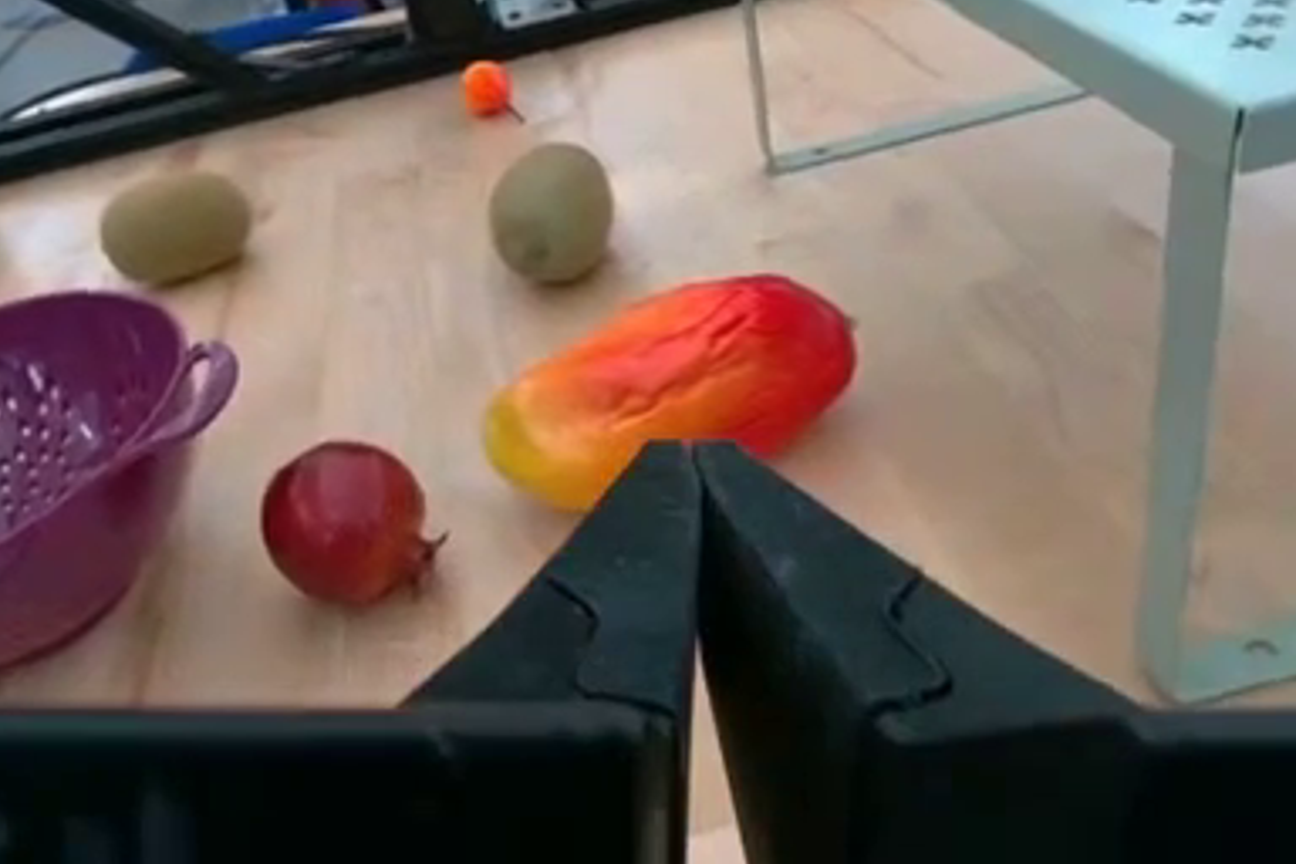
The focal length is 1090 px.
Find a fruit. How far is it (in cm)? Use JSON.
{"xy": [720, 362], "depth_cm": 33.2}
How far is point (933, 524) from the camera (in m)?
0.319
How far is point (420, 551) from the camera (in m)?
0.333
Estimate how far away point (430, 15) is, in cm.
72.5
